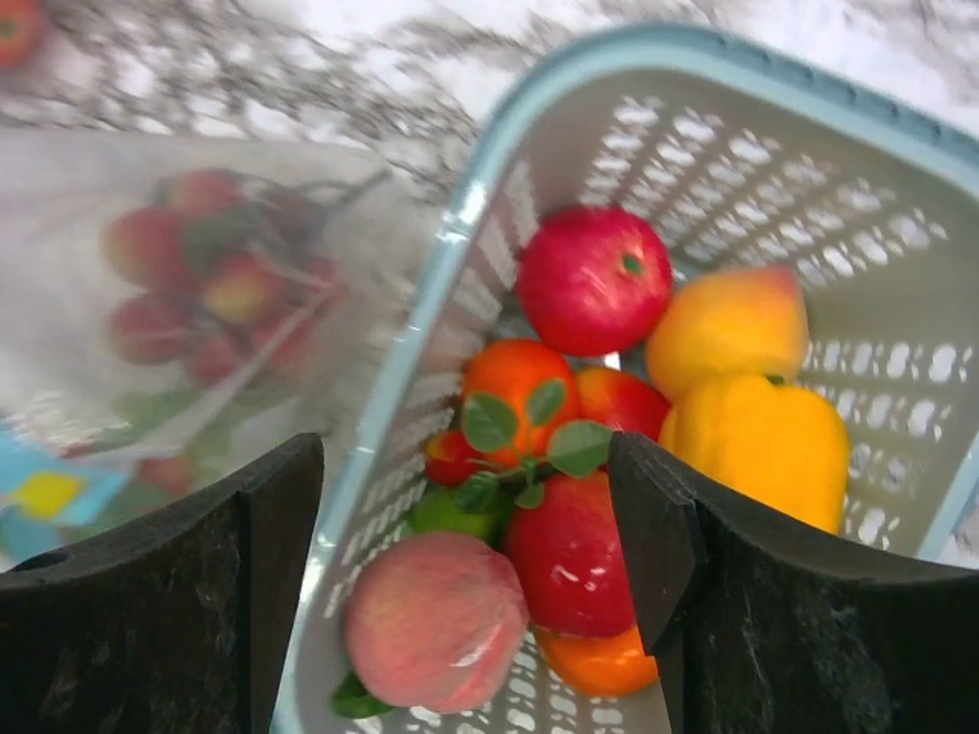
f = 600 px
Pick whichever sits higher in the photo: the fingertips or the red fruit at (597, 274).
the red fruit at (597, 274)
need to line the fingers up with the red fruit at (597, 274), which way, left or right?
right
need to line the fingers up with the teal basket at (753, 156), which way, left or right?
right
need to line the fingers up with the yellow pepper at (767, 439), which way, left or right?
right
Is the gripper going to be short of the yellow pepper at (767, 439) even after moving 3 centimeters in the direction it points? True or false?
true
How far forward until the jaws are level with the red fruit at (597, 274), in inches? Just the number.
5
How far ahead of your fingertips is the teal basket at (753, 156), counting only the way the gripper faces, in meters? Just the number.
0.13
